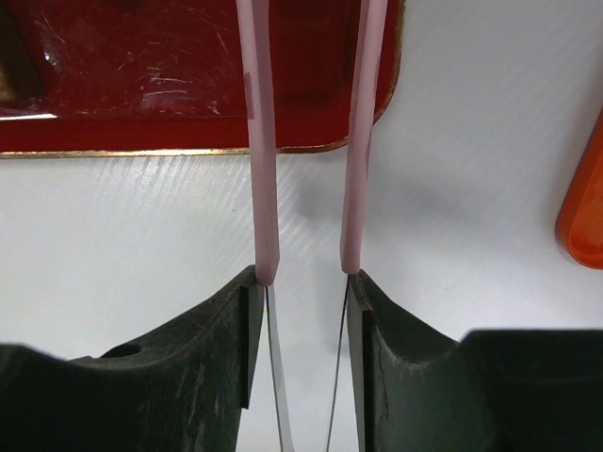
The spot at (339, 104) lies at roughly 15.7 centimetres from the camera.
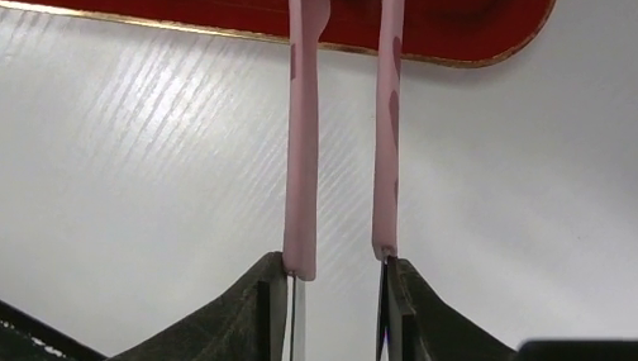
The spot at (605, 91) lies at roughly 22.3 centimetres from the camera.
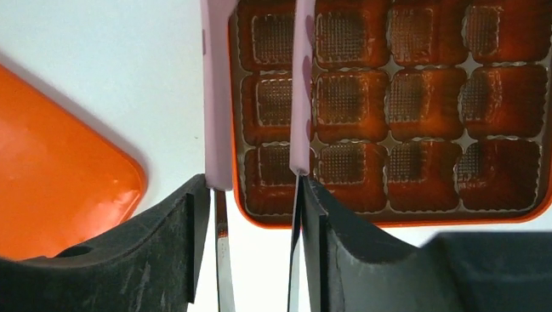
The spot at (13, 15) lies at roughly 24.9 centimetres from the camera.
